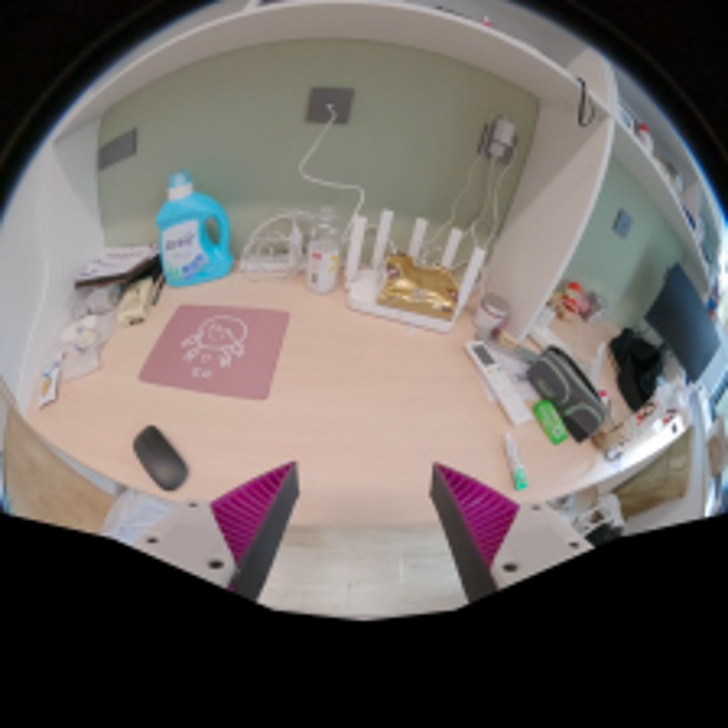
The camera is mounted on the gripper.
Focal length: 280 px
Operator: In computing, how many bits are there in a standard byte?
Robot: Eight bits
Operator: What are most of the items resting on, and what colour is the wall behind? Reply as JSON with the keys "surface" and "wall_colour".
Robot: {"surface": "light wood-toned desk", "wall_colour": "muted green"}
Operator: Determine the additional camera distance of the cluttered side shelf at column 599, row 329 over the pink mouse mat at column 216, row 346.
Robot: 324 millimetres.
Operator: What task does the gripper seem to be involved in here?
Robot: It seems to be getting ready to pick up or tidy items, though its jaws are open and empty.
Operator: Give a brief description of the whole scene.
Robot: A fisheye view shows a cluttered workspace with a bottle with a blue body, a pink mat with a white drawing, a dark computer mouse and a white router with several antennas. On the right are a white remote, a dark pouch and a green packet, with a dark screen farther off. Two open gripper jaws with magenta ridged pads reach in from the bottom.
